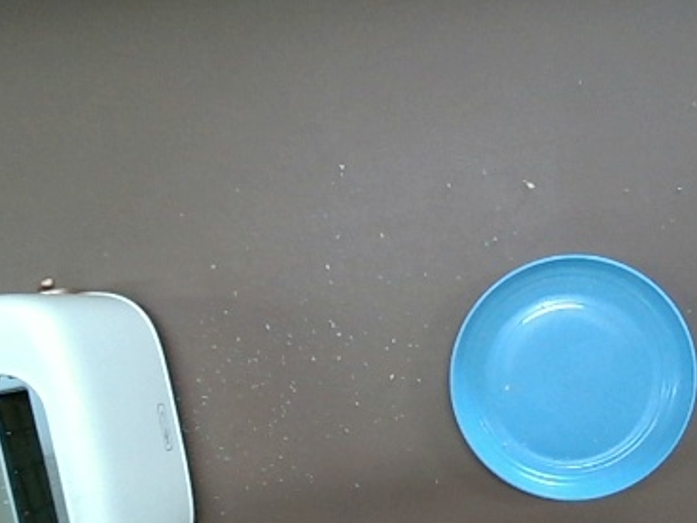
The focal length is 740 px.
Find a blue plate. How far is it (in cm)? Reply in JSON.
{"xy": [576, 355], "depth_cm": 60.2}
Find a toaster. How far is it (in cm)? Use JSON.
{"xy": [53, 374], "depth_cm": 45.3}
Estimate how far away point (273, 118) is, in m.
0.600
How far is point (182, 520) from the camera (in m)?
0.584
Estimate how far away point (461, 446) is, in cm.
61.7
